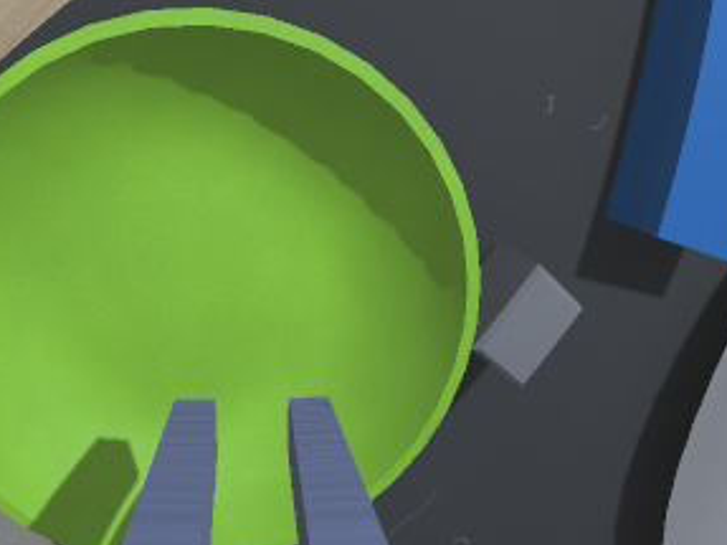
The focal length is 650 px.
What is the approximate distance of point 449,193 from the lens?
0.411 ft

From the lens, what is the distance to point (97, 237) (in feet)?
0.413

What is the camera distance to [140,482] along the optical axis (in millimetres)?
137

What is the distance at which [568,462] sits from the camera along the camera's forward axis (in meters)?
0.196

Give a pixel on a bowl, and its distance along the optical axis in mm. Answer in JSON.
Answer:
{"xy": [181, 272], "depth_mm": 134}

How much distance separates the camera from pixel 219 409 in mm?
146

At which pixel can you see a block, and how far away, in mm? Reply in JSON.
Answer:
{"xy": [520, 313], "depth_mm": 145}
